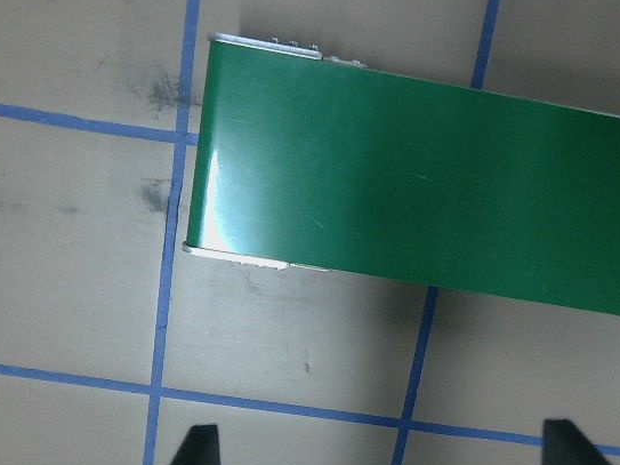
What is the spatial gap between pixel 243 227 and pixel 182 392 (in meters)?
0.199

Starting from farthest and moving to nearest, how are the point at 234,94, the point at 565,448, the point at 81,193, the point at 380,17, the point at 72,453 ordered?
the point at 72,453
the point at 81,193
the point at 380,17
the point at 234,94
the point at 565,448

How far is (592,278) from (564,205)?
0.209ft

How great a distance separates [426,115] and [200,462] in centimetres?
31.6

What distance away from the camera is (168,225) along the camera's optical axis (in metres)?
0.474

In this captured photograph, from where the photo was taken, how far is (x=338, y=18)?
43.7 cm

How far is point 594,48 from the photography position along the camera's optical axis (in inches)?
17.13

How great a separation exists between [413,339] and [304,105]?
24.1 cm

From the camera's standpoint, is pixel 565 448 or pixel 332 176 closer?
pixel 565 448

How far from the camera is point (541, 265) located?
15.85 inches

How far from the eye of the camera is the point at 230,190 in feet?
1.310

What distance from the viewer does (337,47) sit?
44.1 centimetres

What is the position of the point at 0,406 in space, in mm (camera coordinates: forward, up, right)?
(512, -165, -293)

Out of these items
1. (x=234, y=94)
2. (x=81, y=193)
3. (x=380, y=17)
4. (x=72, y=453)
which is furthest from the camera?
(x=72, y=453)

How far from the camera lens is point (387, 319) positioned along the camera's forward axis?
1.595 feet

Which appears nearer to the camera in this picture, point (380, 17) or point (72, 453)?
point (380, 17)

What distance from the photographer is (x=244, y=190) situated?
15.71 inches

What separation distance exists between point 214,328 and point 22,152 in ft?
0.734

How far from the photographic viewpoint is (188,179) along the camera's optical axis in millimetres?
466

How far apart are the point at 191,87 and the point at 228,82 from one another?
0.079 meters

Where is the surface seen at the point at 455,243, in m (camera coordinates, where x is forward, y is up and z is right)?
(0.402, -0.009, 0.112)

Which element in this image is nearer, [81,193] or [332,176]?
[332,176]

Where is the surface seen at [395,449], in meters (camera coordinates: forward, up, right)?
(0.512, -0.213, 0.084)
